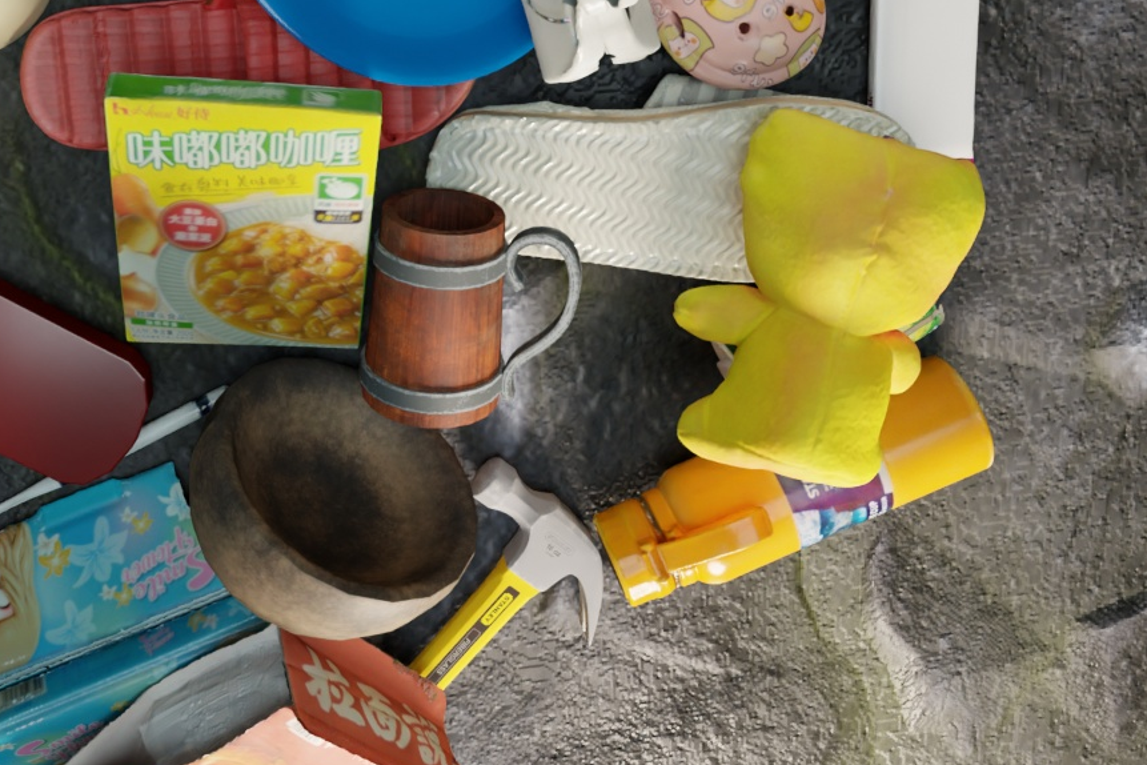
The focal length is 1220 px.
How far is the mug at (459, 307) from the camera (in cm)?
66.8
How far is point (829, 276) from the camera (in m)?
0.60
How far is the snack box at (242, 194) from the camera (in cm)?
64.4
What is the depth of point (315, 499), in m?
0.64
